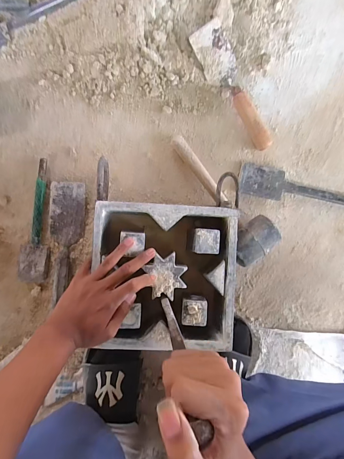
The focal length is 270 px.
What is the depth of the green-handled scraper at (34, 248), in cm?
53.8
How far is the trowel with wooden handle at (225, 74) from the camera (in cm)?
55.7
